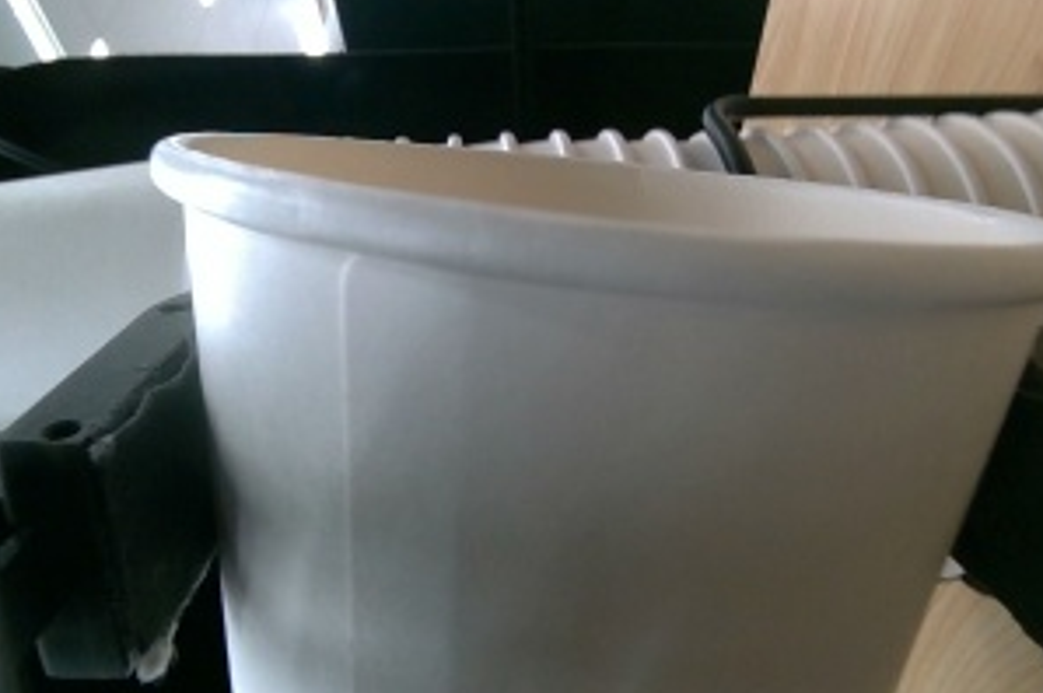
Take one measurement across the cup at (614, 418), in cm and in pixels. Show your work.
Physical size ≈ 6.6 cm
Edges: (211, 418), (999, 418)
Apparent size = 999 - 211 = 788 px
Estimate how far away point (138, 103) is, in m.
1.399
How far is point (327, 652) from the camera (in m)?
0.064
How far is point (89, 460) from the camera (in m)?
0.061
